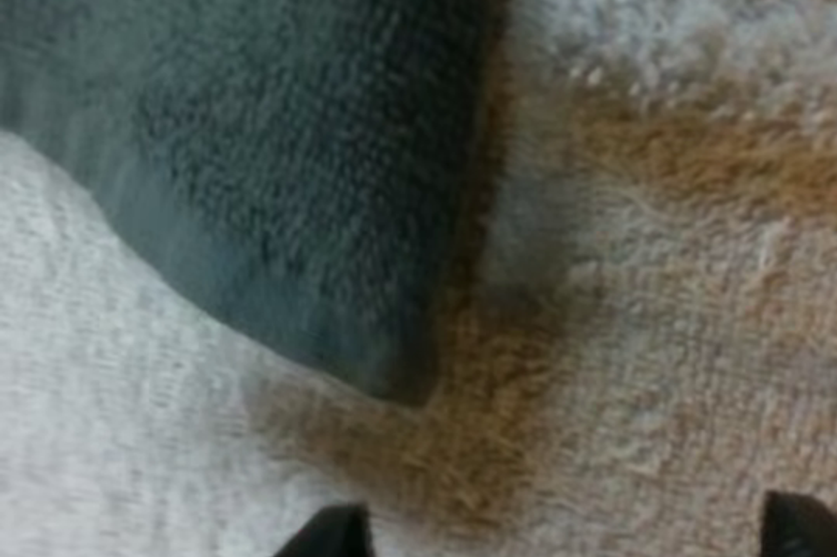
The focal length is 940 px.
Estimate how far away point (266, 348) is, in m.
0.158
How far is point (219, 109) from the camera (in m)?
0.143
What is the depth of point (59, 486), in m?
0.172
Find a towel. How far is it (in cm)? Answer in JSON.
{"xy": [232, 121], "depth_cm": 14.1}
